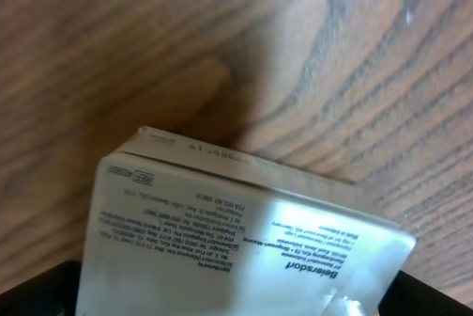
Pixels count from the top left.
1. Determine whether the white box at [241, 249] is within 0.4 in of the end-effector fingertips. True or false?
false
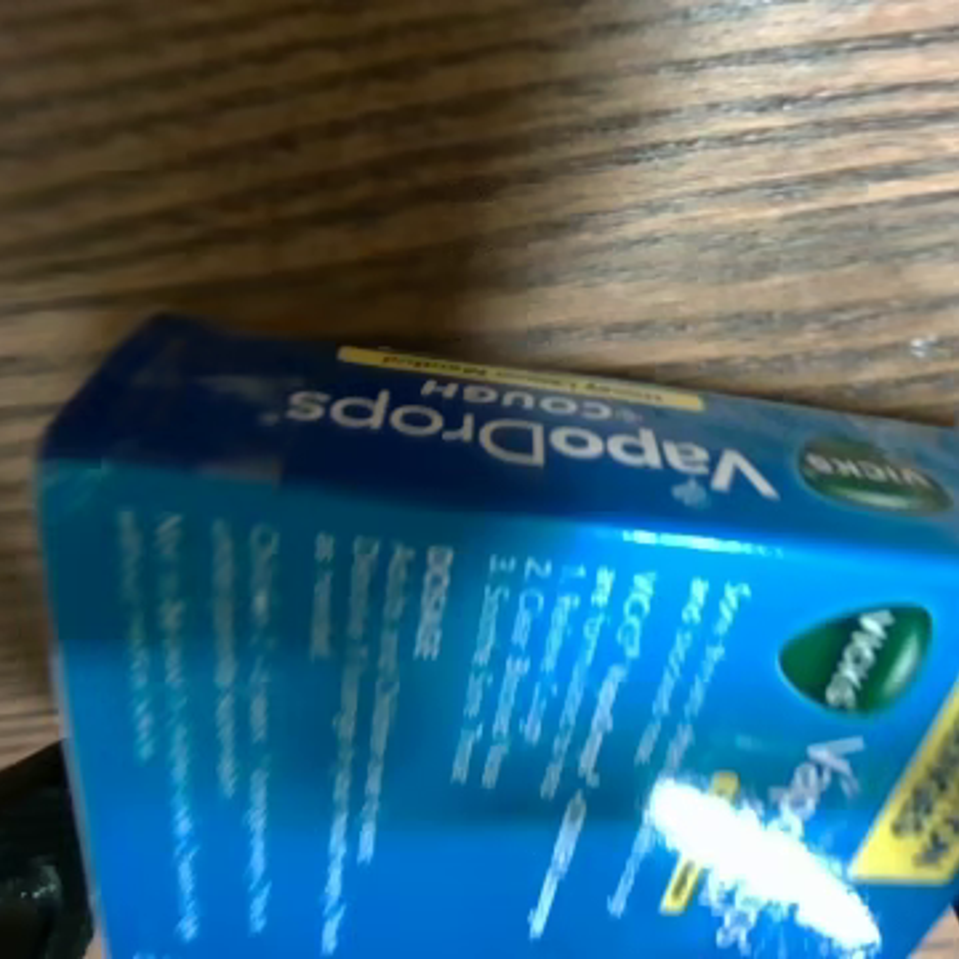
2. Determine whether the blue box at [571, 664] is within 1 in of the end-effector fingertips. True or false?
false
